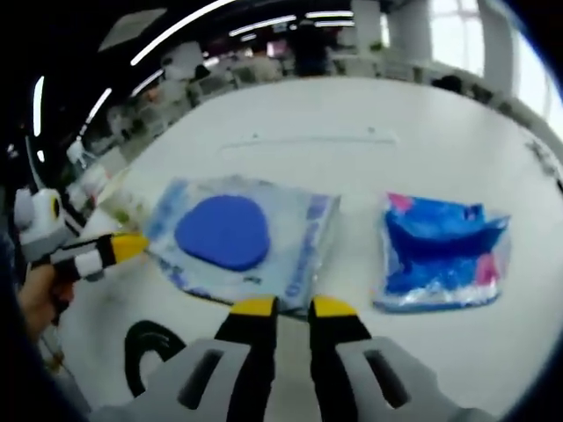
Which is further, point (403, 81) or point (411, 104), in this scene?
point (403, 81)

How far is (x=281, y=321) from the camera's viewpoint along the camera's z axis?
11.6cm

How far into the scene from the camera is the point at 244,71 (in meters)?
1.683

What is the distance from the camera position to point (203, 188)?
0.208 metres

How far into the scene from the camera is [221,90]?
2.147m

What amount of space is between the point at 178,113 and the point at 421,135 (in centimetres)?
322.7

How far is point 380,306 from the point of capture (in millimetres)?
106

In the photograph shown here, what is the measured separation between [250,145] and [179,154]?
0.193 metres

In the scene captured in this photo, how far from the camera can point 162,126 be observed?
81.48 inches

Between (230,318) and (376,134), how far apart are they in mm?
293

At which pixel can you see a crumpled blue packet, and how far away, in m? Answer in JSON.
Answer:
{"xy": [444, 255], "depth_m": 0.103}

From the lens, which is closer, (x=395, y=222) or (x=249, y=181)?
(x=395, y=222)

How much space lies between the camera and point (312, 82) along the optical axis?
1.888ft

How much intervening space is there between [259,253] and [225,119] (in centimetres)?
43.3

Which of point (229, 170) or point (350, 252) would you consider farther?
point (229, 170)

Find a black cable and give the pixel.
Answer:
(149,348)

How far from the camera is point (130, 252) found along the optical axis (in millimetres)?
139

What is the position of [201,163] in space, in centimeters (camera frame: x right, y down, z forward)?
(-14.9, -8.6, 28.8)

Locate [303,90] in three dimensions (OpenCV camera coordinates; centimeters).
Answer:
(4.7, -39.3, 49.7)
